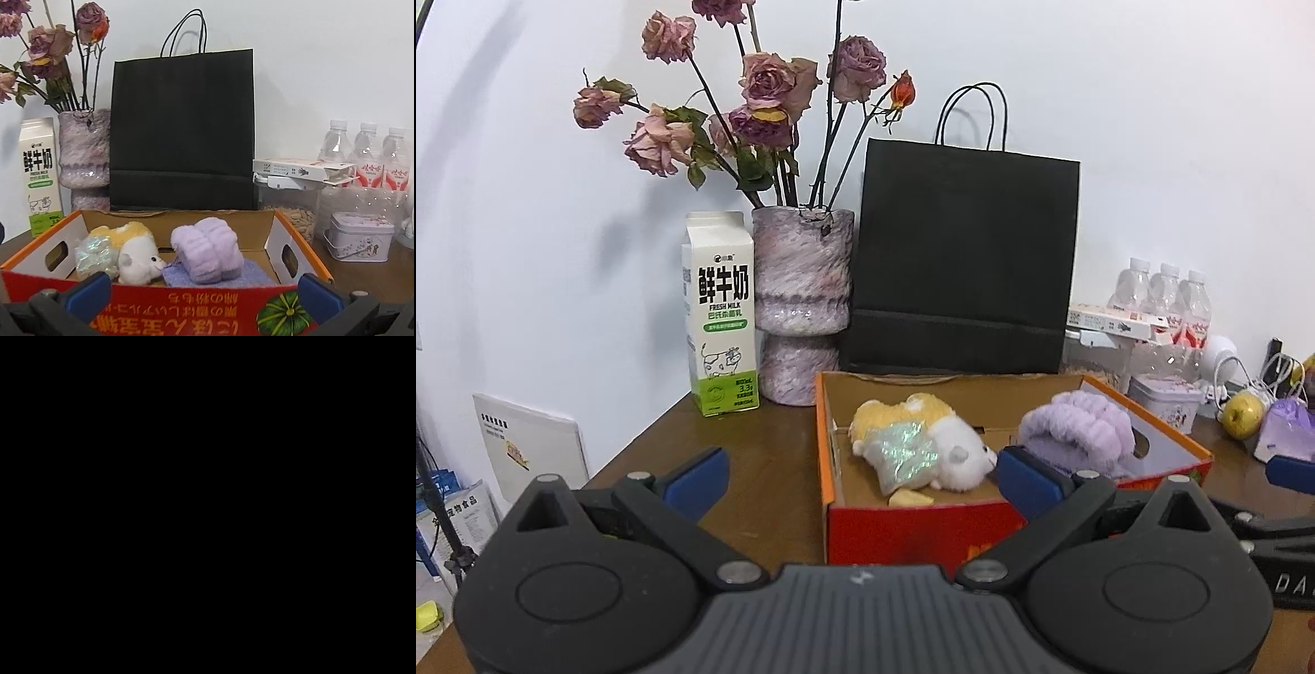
Depth-wise, the yellow-and-white plush toy near column 135, row 251 or the fluffy purple roll near column 207, row 255: which comes first? Answer: the fluffy purple roll
The low cardboard box near column 189, row 315 or the tin near column 359, row 235: which one is nearer the camera? Answer: the low cardboard box
Q: distance between the milk carton near column 41, row 176 and the tin near column 359, row 235? I need it in inches. No need to be exact. Answer: 22 in
From the camera, how far is the point at column 211, row 114? I need it in inches. No need to be exact. Answer: 17 in
In three-dimensional space, how far apart are the grain jar near column 294, row 210 and the point at column 190, row 200? I need it in inches. No need to be exact. Answer: 7 in
The point at column 335, row 151 is how far from the point at column 28, row 85? I need it in inches. No need to be exact. Answer: 23 in
Along the viewing direction, how far away is the black paper bag near column 183, row 129? I need it in inches. No need to be exact. Answer: 18 in
